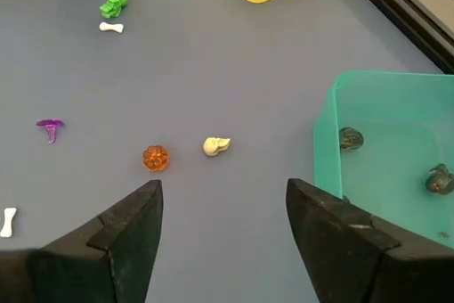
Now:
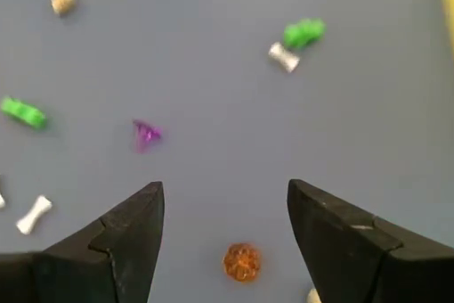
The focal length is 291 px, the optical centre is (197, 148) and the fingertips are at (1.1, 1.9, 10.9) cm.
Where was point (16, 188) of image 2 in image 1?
out of view
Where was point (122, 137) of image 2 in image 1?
[36, 140]
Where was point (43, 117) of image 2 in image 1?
out of view
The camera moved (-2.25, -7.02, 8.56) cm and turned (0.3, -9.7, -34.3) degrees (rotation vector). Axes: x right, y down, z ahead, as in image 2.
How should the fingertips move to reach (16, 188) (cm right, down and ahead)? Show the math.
Same point in image 1: out of view, so can't triangulate
Depth ≈ 20.2 cm
Right of the camera = (x - centre x) × depth / focal length = (16 - 197) × 20.2 / 291 = -12.6 cm
Down from the camera = (y - centre y) × depth / focal length = (188 - 148) × 20.2 / 291 = 2.8 cm
Offset = (right, down, depth) - fingertips = (-12.6, 2.8, 20.2) - (1.1, 1.9, 10.9) = (-13.7, 0.9, 9.3) cm
Between the fingers? no
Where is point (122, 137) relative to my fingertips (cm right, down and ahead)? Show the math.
Same point in image 1: (36, 140)
Lens distortion: small
With the camera's turn undone = (36, 140) rotated by (-0.3, 9.7, 34.3) degrees = (122, 72)
Disparity in y = 72 - 137 = -65 px
Pixels from centre = 72 - 148 = -76 px
Depth = (focal length × move down - pixels from centre × move ahead) / disparity = (291 × (-7.02) - (-76) × 8.56) / (-65) = (-2042.82 - (-650.56)) / (-65) = -1392.26 / (-65) = 21.4 cm
Right of the camera = (x - centre x) × depth / focal length = (122 - 197) × 21.4 / 291 = -5.5 cm
Down from the camera = (y - centre y) × depth / focal length = (137 - 148) × 21.4 / 291 = -0.8 cm
Offset = (right, down, depth) - fingertips = (-5.5, -0.8, 21.4) - (1.1, 1.9, 10.9) = (-6.6, -2.7, 10.5) cm
Between the fingers? no
